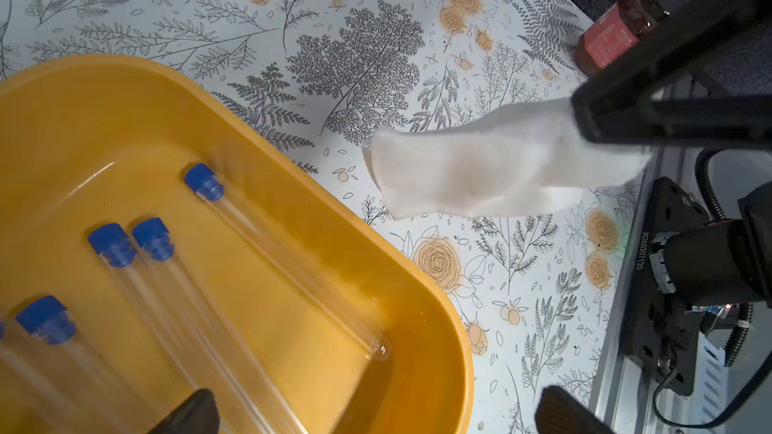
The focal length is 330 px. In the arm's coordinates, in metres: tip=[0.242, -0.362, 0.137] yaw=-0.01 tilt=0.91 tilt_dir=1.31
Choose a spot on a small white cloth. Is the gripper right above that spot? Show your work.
Small white cloth: at (517, 163)
Where the gripper would land: (315, 381)
Gap right in the image ~ 0.032 m
Gap up in the image ~ 0.059 m
Image right, in the arm's axes = (cos(yaw), sin(yaw)) = (cos(-0.01), sin(-0.01)) = (1.000, -0.010)
Image up, in the arm's axes = (-sin(yaw), cos(yaw)) = (0.010, 1.000)
Move = gap right * image right + gap up * image up = 0.032 * (1.000, -0.010) + 0.059 * (0.010, 1.000) = (0.033, 0.059) m
Goal = tip + move = (0.242, -0.362) + (0.033, 0.059) = (0.275, -0.303) m
Length of the move = sqrt(0.033**2 + 0.059**2) = 0.068 m
Lined up (within 0.02 m)? 0.068 >= 0.02, so no
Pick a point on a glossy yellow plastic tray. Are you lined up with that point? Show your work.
Glossy yellow plastic tray: at (62, 152)
Where the gripper would land: (315, 381)
Gap right in the image ~ -0.141 m
Gap up in the image ~ 0.104 m
Image right, in the arm's axes = (cos(yaw), sin(yaw)) = (cos(-0.01), sin(-0.01)) = (1.000, -0.010)
Image up, in the arm's axes = (-sin(yaw), cos(yaw)) = (0.010, 1.000)
Move = gap right * image right + gap up * image up = -0.141 * (1.000, -0.010) + 0.104 * (0.010, 1.000) = (-0.140, 0.105) m
Goal = tip + move = (0.242, -0.362) + (-0.140, 0.105) = (0.102, -0.257) m
Length of the move = sqrt((-0.140)**2 + 0.105**2) = 0.175 m
Lined up (within 0.02 m)? 0.175 >= 0.02, so no
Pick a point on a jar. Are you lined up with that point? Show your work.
Jar: at (629, 22)
Where the gripper would land: (315, 381)
Gap right in the image ~ 0.274 m
Gap up in the image ~ 0.293 m
Image right, in the arm's axes = (cos(yaw), sin(yaw)) = (cos(-0.01), sin(-0.01)) = (1.000, -0.010)
Image up, in the arm's axes = (-sin(yaw), cos(yaw)) = (0.010, 1.000)
Move = gap right * image right + gap up * image up = 0.274 * (1.000, -0.010) + 0.293 * (0.010, 1.000) = (0.277, 0.290) m
Goal = tip + move = (0.242, -0.362) + (0.277, 0.290) = (0.519, -0.072) m
Length of the move = sqrt(0.277**2 + 0.290**2) = 0.401 m
Lined up (within 0.02 m)? 0.401 >= 0.02, so no
